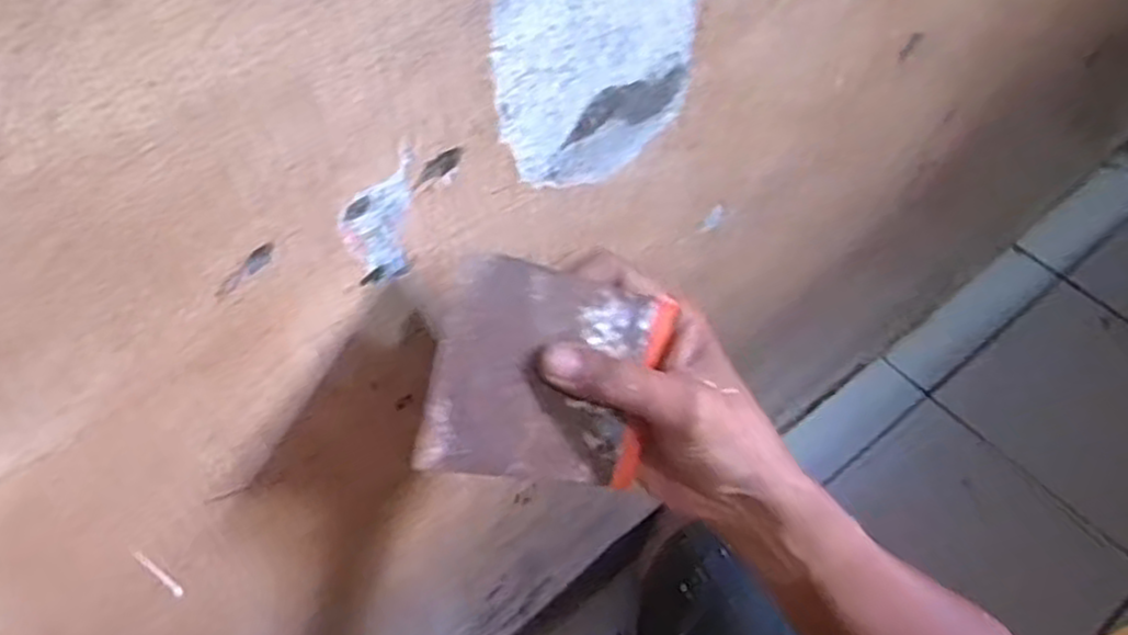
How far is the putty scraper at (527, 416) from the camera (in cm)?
30.3
